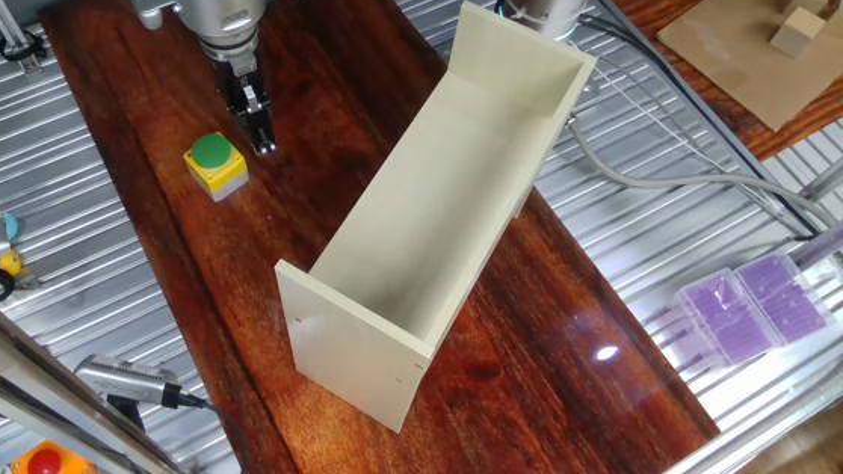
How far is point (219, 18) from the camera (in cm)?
71.5
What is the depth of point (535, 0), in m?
1.010
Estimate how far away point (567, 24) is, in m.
1.054
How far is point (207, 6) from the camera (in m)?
0.699
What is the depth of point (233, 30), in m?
0.735
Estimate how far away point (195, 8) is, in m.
0.703
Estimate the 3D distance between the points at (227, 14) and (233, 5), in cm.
1.3
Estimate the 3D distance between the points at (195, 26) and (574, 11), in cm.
58.5
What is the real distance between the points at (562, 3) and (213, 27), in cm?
53.5
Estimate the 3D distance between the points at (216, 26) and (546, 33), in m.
0.551
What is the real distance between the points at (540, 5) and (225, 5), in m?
0.513
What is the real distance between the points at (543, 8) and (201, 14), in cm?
53.4
